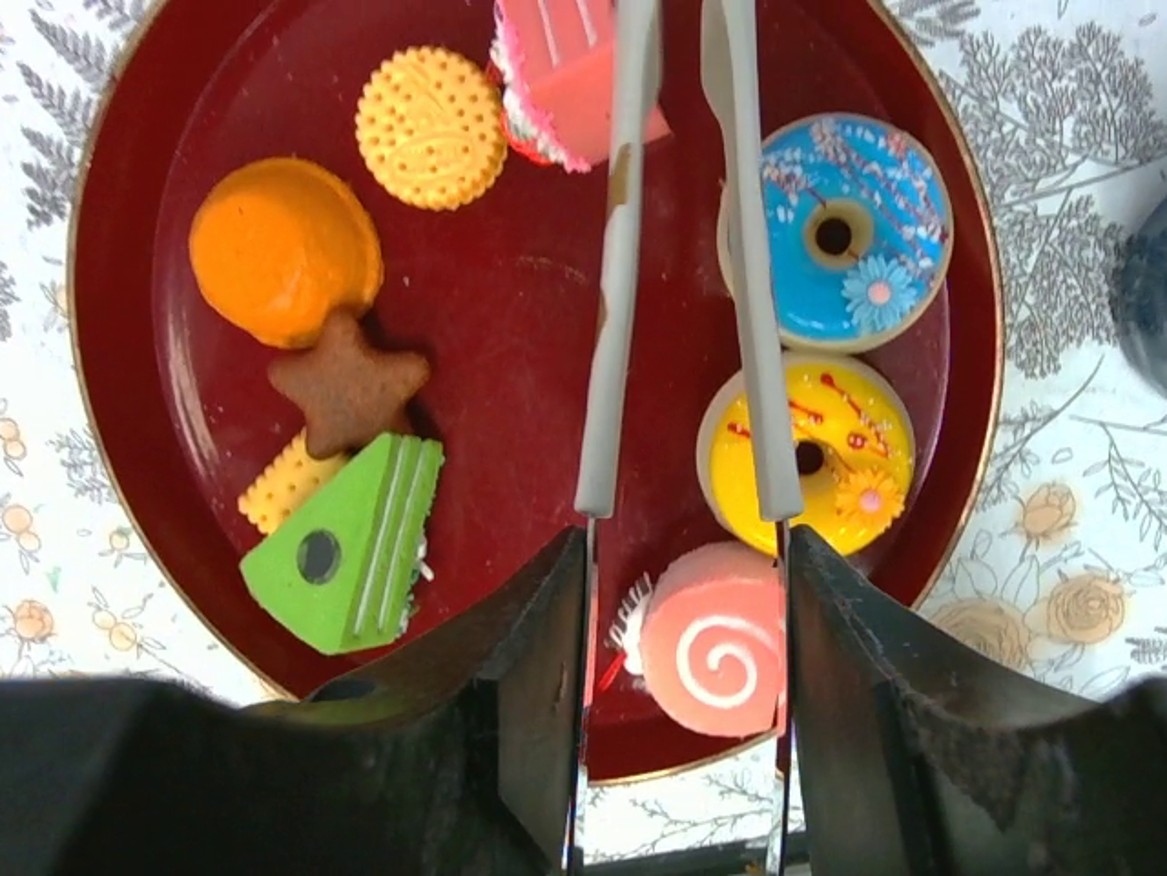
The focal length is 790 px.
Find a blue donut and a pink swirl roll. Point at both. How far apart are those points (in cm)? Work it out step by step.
Blue donut: pixel (852, 177), depth ~ 22.0 cm
Pink swirl roll: pixel (713, 628), depth ~ 25.2 cm
Gap across the image ~ 13.8 cm
Depth gap = 25.2 - 22.0 = 3.2 cm
Straight-line distance = sqrt(gap across the image**2 + depth gap**2) = sqrt(13.8**2 + 3.2**2) = 14.2 cm
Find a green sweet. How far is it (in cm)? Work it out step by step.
Location: (332, 570)
Edges: (286, 628), (434, 493)
Size in pixels = sqrt((434 - 286)**2 + (628 - 493)**2) = 200 px
Physical size ~ 6.2 cm
Depth = focal length * physical size / size in pixels = 790 * 6.2 / 200 = 24.5 cm
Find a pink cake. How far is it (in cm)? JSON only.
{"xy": [551, 50], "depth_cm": 21.4}
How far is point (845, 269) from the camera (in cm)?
22.6
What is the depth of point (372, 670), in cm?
8.3
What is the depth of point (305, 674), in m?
0.29
